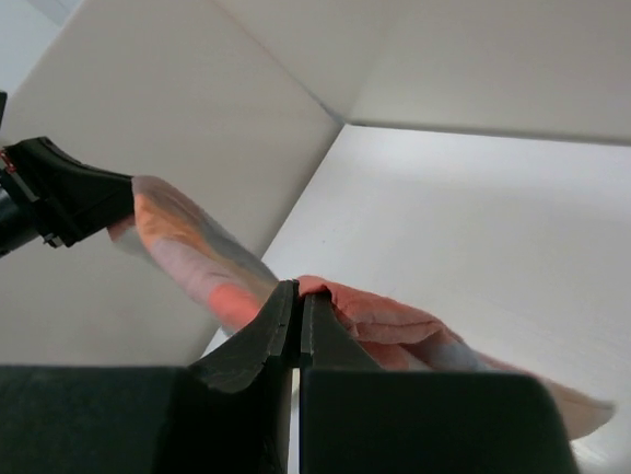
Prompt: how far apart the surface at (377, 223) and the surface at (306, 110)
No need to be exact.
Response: about 35 centimeters

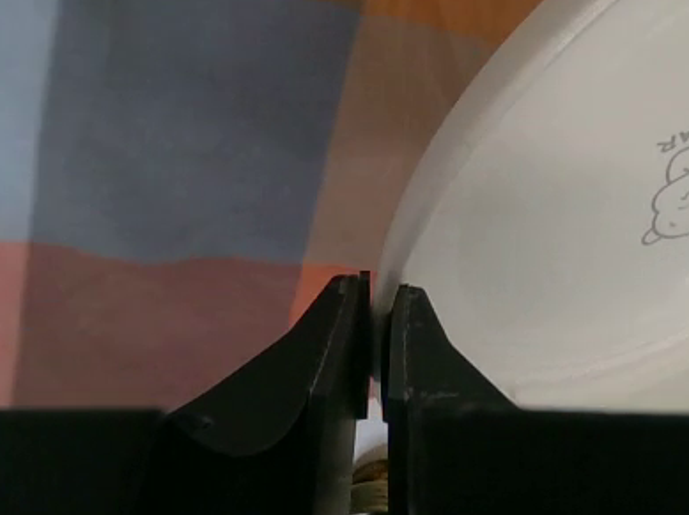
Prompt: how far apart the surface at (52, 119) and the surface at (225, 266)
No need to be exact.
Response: about 8 centimeters

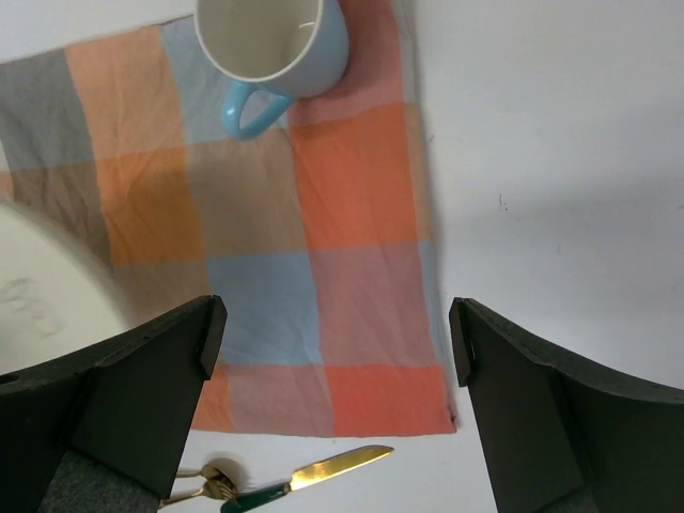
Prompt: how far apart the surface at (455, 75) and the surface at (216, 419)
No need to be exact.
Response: about 38 centimeters

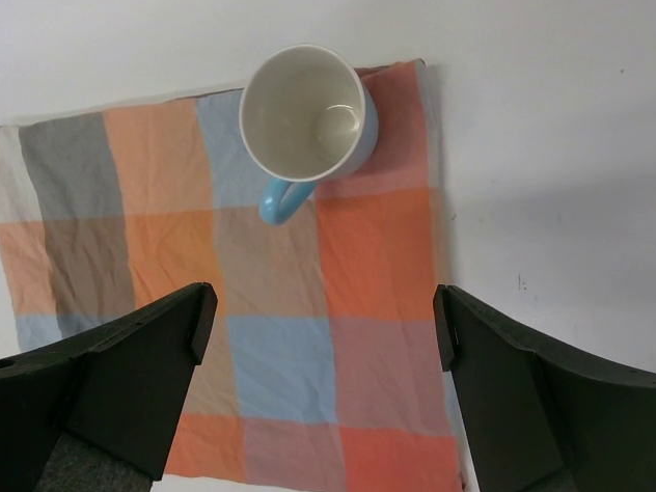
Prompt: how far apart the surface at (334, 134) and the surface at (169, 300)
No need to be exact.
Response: about 25 centimeters

